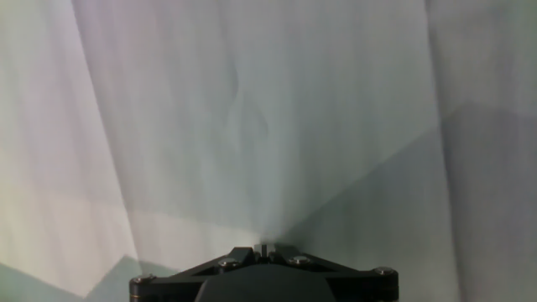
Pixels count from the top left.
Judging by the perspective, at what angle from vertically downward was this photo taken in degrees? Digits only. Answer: 14
